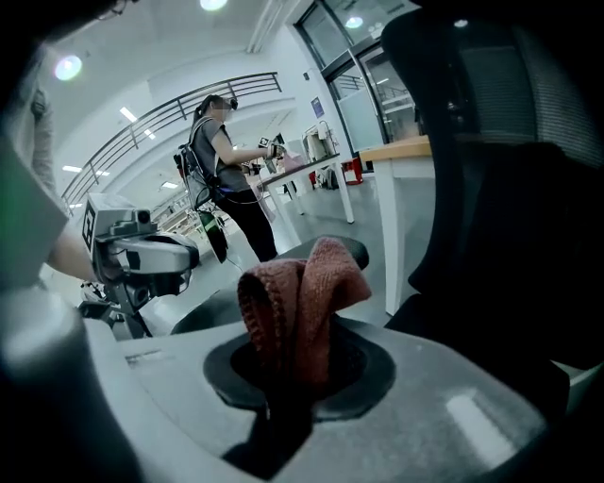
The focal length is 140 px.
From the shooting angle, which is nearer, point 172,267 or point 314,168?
point 172,267

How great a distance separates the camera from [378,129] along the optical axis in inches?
84.08

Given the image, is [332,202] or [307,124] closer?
[332,202]

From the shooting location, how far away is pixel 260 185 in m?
1.072

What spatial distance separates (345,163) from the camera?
2.644 m

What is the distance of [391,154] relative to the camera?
24.2cm

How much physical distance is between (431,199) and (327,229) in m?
1.307

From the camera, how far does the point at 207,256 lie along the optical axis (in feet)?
8.570

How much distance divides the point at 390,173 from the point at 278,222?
2365 mm

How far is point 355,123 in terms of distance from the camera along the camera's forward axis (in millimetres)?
2409

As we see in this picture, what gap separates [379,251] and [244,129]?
15.201 ft

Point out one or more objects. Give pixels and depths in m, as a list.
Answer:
- bunched red-brown cloth (300, 296): 0.073 m

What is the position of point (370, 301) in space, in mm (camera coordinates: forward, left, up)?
(744, -386, -333)

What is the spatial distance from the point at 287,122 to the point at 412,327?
5.181m

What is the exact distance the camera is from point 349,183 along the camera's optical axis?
2868 mm

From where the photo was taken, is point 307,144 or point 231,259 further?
point 307,144

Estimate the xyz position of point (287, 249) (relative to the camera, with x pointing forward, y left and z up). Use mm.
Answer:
(1611, 179, -70)

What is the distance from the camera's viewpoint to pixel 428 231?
95.9 cm
